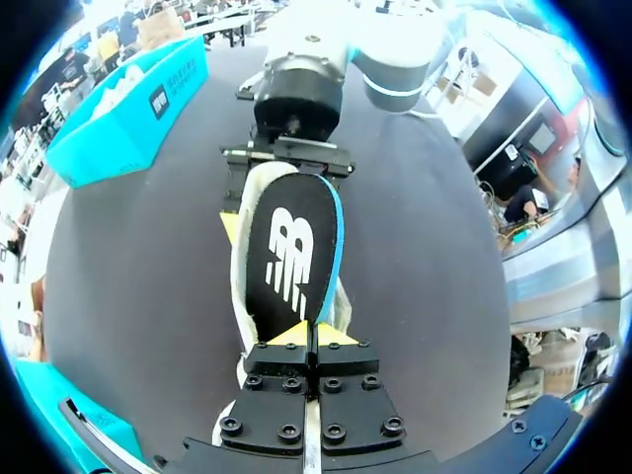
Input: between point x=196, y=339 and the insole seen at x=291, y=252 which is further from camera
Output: point x=196, y=339
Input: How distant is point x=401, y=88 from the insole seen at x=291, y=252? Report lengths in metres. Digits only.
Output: 0.277
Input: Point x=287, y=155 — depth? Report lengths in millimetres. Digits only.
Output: 180
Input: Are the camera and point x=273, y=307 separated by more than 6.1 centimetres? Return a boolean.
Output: True
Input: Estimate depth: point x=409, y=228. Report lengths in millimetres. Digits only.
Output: 274
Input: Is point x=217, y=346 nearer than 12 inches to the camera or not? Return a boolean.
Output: True
